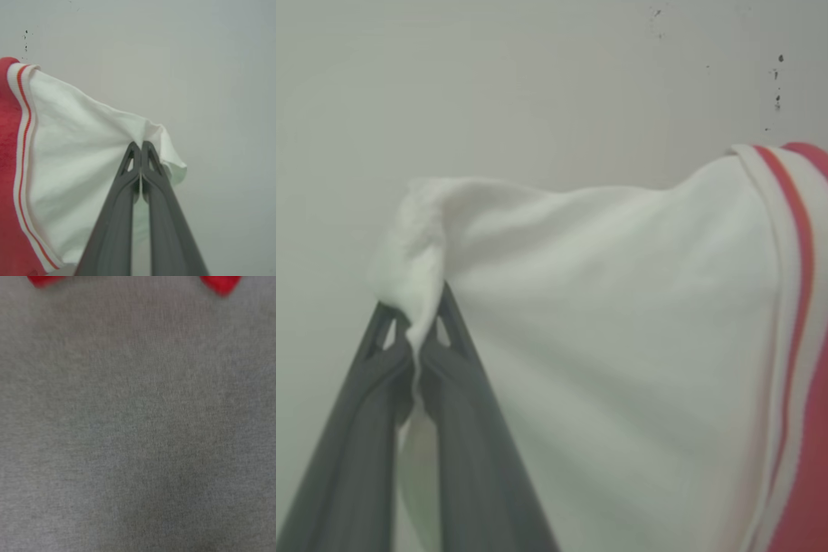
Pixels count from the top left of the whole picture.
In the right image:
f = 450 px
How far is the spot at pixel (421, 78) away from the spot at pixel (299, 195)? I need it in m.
approximately 0.117 m
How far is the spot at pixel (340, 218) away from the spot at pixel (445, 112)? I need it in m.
approximately 0.104 m
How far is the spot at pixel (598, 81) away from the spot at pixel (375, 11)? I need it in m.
approximately 0.156 m
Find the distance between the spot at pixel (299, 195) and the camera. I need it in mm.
approximately 278 mm
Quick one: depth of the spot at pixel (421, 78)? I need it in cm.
approximately 28.2 cm
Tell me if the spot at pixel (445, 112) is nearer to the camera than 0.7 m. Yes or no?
yes
